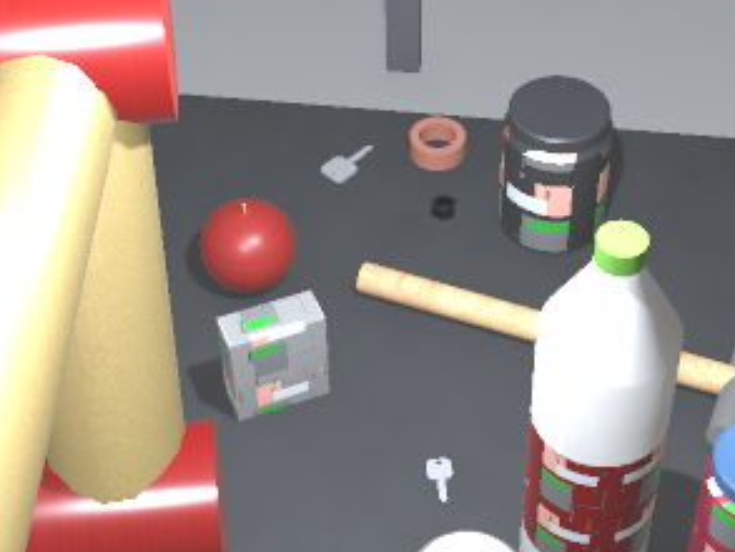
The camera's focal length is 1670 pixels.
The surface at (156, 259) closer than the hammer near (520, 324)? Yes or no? Yes.
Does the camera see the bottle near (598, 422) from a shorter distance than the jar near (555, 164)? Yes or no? Yes.
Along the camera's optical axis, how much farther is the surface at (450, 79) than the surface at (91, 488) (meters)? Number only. 1.83
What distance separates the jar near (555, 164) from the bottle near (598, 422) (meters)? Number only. 0.34
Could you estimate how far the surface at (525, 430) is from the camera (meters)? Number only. 1.24
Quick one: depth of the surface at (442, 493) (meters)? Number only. 1.20
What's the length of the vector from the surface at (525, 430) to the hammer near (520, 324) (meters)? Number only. 0.09
